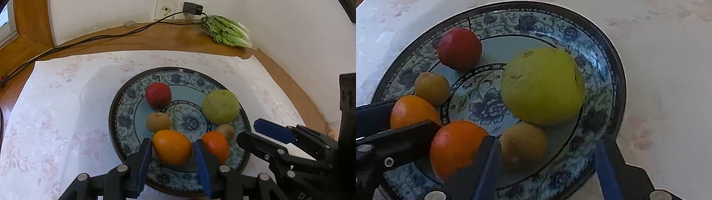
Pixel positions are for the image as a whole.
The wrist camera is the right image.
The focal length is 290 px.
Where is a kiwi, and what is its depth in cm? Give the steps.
Pixel: (524, 144)
Endpoints: (520, 122), (528, 168)
Size in pixels = sqrt((528 - 520)^2 + (168 - 122)^2) = 47 px
True size ≈ 2.5 cm
Depth = focal length * true size / size in pixels = 290 * 2.5 / 47 = 15.4 cm
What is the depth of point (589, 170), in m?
0.129
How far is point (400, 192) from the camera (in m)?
0.140
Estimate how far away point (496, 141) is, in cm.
11.3
